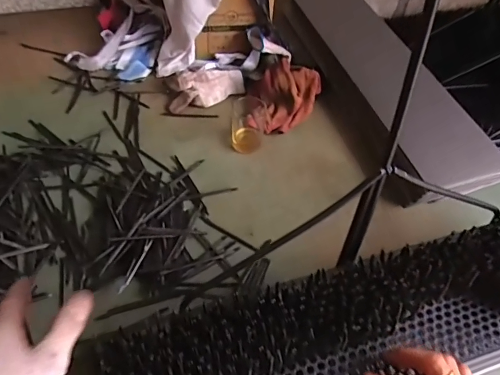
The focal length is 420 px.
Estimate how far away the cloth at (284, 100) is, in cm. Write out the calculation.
Opposite edges: (284, 57), (284, 133)
Actual size ≈ 13.9 cm
Size in pixels = 133 - 57 = 76 px
Depth = focal length · actual size / size in pixels = 420 · 13.9 / 76 = 76.8 cm
